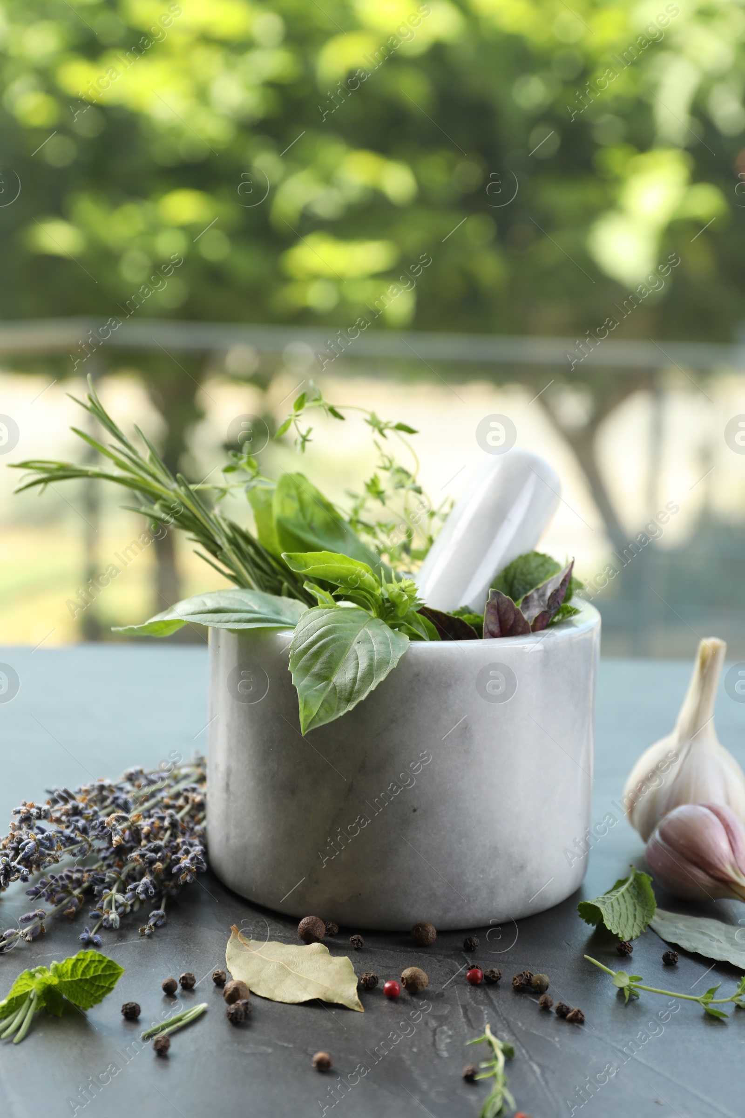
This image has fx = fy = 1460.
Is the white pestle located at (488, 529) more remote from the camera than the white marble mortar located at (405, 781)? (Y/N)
Y
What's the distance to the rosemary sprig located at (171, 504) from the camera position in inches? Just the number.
19.3
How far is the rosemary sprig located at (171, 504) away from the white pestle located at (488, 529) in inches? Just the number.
4.4
